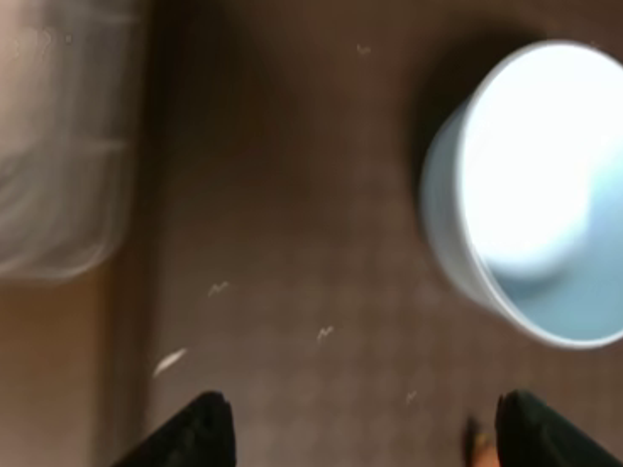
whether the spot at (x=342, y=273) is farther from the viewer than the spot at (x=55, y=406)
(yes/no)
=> yes
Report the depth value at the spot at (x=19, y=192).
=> about 18.3 centimeters
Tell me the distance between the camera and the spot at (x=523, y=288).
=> about 23.8 centimeters
